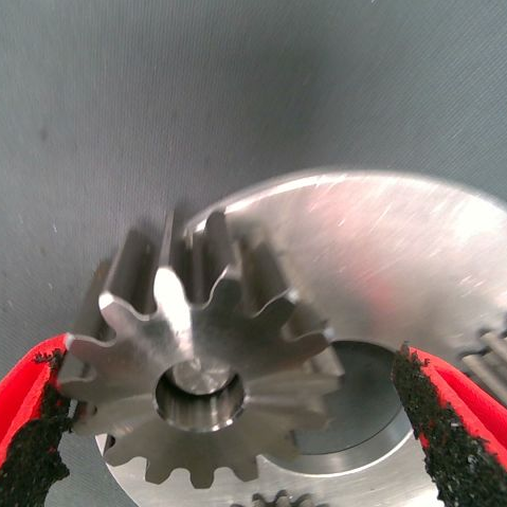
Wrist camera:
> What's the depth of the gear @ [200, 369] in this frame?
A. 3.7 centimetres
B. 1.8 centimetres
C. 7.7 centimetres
C
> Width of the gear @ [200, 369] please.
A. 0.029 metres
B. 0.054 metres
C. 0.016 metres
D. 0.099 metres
B
